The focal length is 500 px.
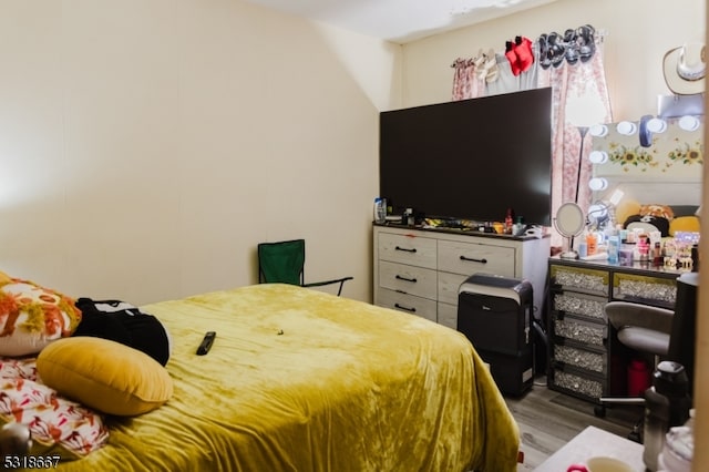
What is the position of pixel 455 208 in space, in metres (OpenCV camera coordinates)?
(0.82, -0.22, 4.04)

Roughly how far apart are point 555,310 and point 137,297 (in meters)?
2.62

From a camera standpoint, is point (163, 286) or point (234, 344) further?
point (163, 286)

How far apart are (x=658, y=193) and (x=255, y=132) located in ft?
8.92

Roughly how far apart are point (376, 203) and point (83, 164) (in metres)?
2.40

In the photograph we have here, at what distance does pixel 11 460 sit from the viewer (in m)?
1.13

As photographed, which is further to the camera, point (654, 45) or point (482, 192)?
point (482, 192)

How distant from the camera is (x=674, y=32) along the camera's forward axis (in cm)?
302

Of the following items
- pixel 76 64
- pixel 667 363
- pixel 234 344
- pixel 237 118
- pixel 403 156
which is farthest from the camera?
pixel 403 156

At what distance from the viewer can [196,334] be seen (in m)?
2.14

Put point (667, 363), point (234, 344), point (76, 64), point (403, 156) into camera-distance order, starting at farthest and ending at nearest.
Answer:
point (403, 156) → point (76, 64) → point (234, 344) → point (667, 363)

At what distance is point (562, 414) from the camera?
2865 millimetres

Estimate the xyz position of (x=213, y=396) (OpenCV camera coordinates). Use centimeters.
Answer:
(-44, 49, 154)

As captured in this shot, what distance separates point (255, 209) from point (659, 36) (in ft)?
9.46

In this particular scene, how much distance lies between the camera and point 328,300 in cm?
268

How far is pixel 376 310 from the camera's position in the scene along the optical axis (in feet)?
8.14

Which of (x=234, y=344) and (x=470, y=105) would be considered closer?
(x=234, y=344)

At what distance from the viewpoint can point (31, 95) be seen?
8.79ft

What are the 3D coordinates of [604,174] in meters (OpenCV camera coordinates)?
(1.65, -0.41, 3.31)

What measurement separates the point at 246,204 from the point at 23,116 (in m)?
1.44

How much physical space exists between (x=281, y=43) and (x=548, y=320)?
273 centimetres

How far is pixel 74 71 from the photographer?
2820 mm

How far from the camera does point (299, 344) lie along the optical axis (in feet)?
6.59
